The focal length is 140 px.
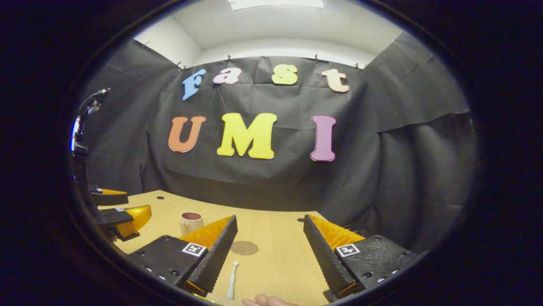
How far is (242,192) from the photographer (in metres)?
0.76

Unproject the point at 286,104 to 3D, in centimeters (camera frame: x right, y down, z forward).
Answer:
(8.7, -38.0, 81.7)

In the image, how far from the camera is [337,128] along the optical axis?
2.364 feet

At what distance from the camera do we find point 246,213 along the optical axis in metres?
0.66

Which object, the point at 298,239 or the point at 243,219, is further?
the point at 243,219

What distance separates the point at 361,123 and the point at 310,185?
541 mm

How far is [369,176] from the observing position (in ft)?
2.02

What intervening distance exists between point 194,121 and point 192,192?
0.56 m

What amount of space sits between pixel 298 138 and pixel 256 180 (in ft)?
1.18

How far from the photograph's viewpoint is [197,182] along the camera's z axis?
0.78 meters

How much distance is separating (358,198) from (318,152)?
0.38 metres

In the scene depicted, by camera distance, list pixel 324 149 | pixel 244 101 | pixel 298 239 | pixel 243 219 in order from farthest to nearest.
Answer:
pixel 244 101, pixel 324 149, pixel 243 219, pixel 298 239

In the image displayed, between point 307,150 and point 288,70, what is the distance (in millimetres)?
732

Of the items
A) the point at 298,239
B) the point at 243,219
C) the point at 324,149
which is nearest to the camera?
the point at 298,239

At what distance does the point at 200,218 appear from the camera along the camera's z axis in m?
0.34

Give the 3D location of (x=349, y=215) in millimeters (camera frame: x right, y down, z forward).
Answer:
(449, 390, 636)

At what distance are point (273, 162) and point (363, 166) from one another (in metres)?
0.52

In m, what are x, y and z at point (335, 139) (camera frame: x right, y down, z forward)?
(0.361, -0.112, 0.716)

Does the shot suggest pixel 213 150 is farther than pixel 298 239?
Yes

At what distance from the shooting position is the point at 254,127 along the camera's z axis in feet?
2.64

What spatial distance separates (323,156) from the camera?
27.96 inches

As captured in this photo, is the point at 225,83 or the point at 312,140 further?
the point at 225,83

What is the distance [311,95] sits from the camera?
81.2 cm
